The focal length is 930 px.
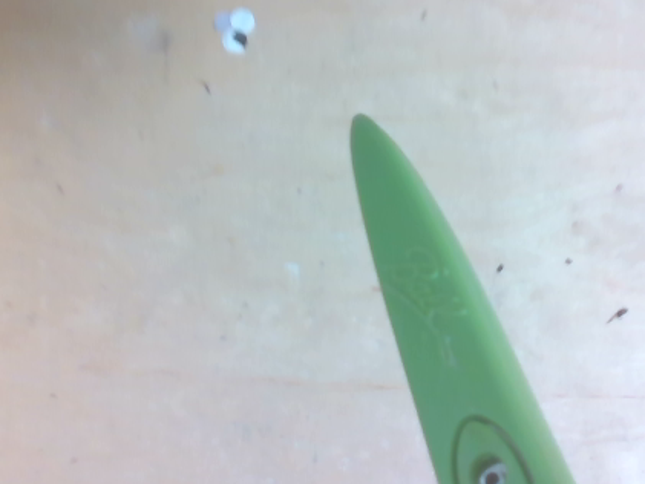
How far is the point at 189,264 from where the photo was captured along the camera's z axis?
13.82 inches

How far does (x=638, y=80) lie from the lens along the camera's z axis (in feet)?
1.114

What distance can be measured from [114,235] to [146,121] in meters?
0.044

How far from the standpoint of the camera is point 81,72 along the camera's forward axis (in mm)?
347

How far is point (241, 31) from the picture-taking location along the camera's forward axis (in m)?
0.343

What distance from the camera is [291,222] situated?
0.349m

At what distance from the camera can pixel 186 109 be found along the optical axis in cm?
34.6

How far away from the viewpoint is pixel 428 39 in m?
0.341

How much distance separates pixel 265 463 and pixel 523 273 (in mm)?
121

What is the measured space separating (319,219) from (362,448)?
0.088 metres

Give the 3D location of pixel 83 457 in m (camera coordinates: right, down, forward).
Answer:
(-0.090, 0.081, 0.360)

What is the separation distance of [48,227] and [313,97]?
0.361 feet

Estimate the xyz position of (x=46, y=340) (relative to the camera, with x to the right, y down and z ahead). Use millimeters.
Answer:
(-103, 37, 356)

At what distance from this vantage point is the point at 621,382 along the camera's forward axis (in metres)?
0.350

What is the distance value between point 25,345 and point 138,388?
45mm

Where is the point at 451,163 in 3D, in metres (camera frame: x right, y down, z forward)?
(0.048, -0.030, 0.345)

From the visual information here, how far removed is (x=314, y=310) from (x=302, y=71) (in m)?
0.090

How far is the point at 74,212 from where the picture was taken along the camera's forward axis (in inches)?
13.82
